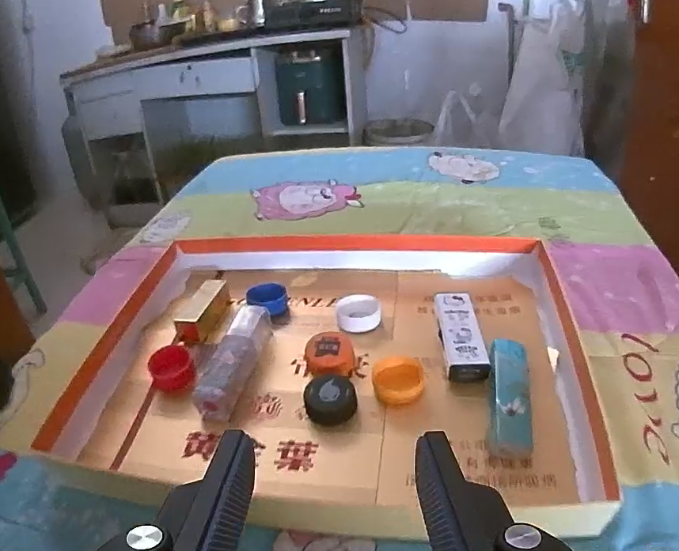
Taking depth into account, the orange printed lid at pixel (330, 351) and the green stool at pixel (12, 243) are 162.2 cm apart.
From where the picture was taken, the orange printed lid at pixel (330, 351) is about 29.0 cm away.
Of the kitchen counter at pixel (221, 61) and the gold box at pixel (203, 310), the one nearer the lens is the gold box.
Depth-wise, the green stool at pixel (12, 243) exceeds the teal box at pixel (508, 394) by 118.2 cm.
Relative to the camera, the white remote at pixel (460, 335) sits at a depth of 29.3 cm.
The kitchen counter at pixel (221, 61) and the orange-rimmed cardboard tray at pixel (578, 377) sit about 166.7 cm from each other.
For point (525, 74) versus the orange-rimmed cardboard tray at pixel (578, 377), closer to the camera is the orange-rimmed cardboard tray at pixel (578, 377).
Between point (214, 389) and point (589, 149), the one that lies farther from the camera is point (589, 149).
